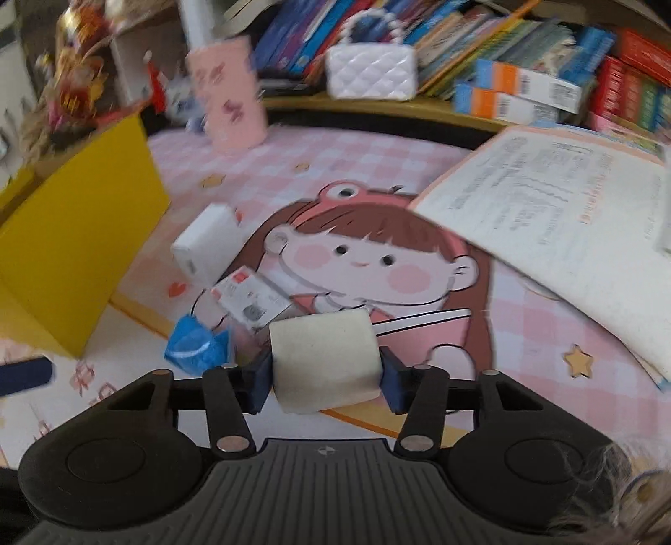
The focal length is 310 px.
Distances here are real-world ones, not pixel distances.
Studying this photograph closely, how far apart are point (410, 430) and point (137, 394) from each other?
71 mm

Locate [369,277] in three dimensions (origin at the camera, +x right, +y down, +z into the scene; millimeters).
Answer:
(33, -1, 226)

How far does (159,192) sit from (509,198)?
360 millimetres

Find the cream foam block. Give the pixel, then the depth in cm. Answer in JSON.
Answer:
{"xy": [325, 361], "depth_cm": 13.1}

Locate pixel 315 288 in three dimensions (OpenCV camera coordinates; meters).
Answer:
(-0.006, 0.007, 0.225)

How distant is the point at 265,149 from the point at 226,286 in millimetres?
276

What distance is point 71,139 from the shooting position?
53.3 centimetres

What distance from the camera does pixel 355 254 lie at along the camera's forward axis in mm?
245

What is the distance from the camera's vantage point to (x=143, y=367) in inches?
7.51

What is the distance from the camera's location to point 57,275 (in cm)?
17.7

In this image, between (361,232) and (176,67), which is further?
(176,67)

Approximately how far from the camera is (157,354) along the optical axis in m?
0.20

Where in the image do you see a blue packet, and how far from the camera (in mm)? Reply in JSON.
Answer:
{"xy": [197, 348], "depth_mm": 169}

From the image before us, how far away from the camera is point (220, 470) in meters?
0.05

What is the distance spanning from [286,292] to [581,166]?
0.958 ft

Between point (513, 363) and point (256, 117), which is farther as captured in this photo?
point (256, 117)

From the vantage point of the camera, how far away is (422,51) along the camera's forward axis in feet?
1.19

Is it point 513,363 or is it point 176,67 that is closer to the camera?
point 513,363

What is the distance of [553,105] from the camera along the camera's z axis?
0.28 metres
